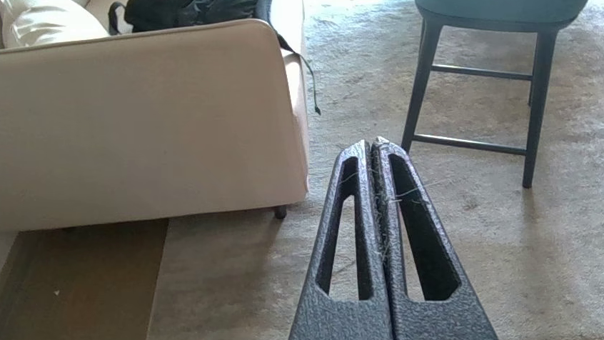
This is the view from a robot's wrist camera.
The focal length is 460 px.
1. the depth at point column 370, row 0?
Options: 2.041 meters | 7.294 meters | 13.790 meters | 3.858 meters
2.041 meters
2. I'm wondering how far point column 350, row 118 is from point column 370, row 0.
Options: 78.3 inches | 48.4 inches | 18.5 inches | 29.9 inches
29.9 inches
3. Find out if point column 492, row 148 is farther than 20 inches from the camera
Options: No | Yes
Yes
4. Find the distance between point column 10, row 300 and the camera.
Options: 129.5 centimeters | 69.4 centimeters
129.5 centimeters
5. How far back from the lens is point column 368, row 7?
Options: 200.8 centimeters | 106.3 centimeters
200.8 centimeters
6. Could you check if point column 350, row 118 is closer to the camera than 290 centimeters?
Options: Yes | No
Yes
